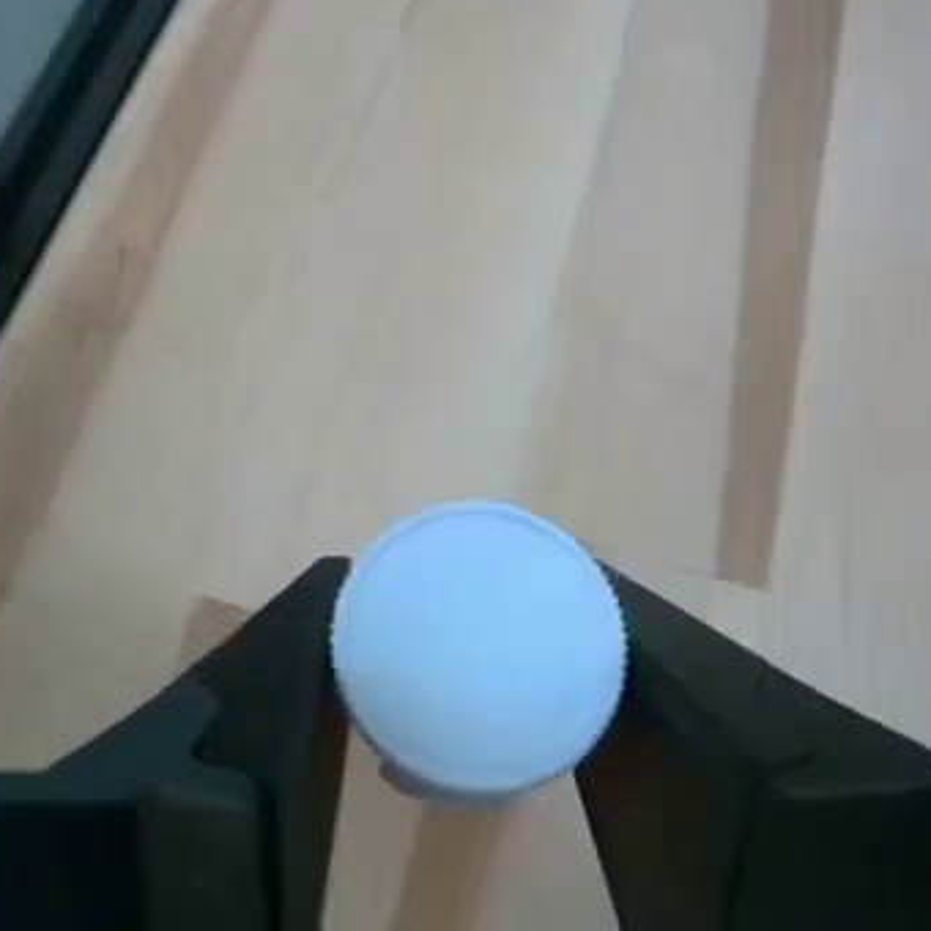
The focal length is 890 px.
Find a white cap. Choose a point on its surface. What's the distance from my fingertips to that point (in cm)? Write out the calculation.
Where the fingertips would meet: pixel (456, 597), depth ≈ 10.9 cm
White cap: pixel (477, 644), depth ≈ 7.8 cm
Forward = object depth - fingertip depth = 7.8 - 10.9 = -3.1 cm
Right of the fingertips ≈ -0.1 cm
Down from the fingertips ≈ -0.1 cm
Total distance = sqrt(forward^2 + right^2 + down^2) = sqrt((-3.1)^2 + (-0.1)^2 + (-0.1)^2) = 3.1 cm
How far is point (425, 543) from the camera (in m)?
0.08
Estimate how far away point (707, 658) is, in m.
0.08
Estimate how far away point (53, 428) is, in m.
0.16
